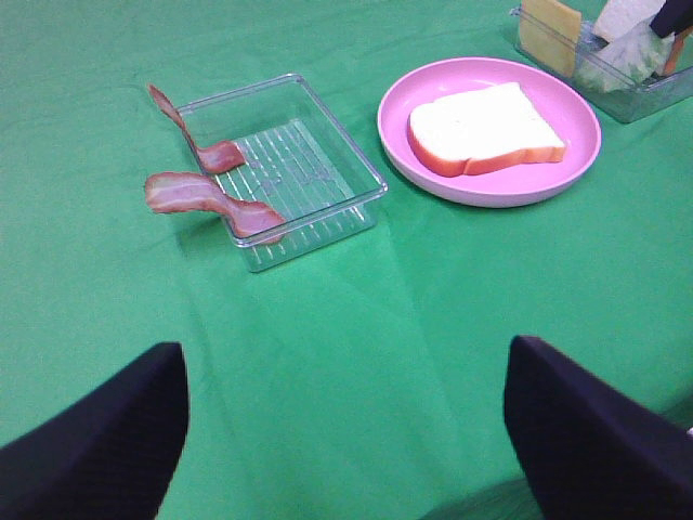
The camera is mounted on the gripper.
- Given the spot at 230,407 and the spot at 389,156, return the one farther from the camera.
[A] the spot at 230,407
[B] the spot at 389,156
- B
- Given the spot at 369,139 and the spot at 374,189, return the one farther from the camera.
[A] the spot at 374,189
[B] the spot at 369,139
- B
- Given the spot at 389,41 and the spot at 263,298, return the one farther from the camera.
[A] the spot at 263,298
[B] the spot at 389,41
- B
- depth from camera for the spot at 235,215
[A] 1079 mm
[B] 458 mm
[C] 299 mm
[D] 703 mm
- B
